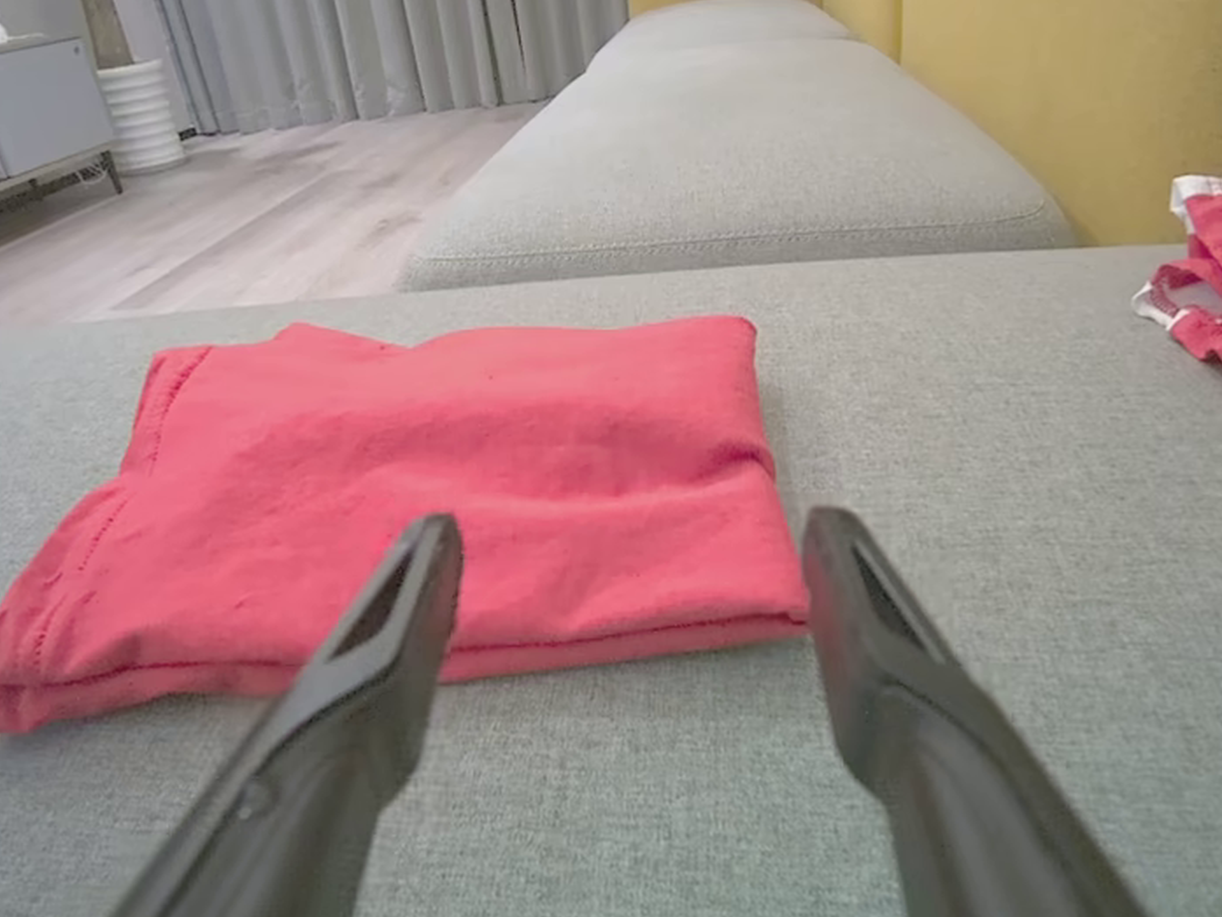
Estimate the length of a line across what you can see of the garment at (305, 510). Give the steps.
Physical size ≈ 20.7 cm
Endpoints: (46, 541), (770, 457)
Size in pixels = √((770 − 46)² + (541 − 457)²) = 729 px
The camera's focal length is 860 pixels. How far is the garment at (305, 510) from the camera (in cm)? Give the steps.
Distance = focal length × physical size ÷ size in pixels = 860 × 20.7 ÷ 729 = 24.4 cm
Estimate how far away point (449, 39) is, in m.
3.50
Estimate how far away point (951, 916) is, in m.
0.07
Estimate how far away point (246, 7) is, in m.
3.52
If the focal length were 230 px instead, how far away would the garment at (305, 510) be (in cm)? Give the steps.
Distance = focal length × physical size ÷ size in pixels = 230 × 20.7 ÷ 729 = 6.5 cm
